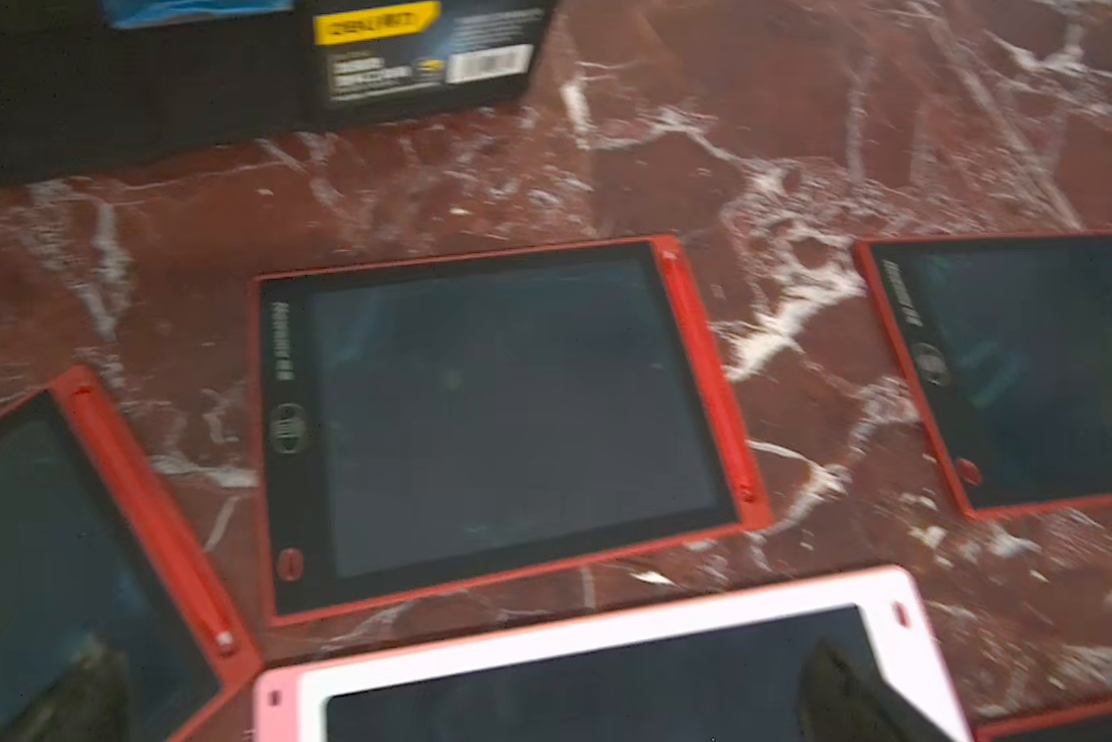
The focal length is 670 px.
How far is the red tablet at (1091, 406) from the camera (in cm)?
38.8
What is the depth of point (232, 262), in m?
0.324
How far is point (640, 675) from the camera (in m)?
0.269
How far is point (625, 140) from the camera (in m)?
0.391
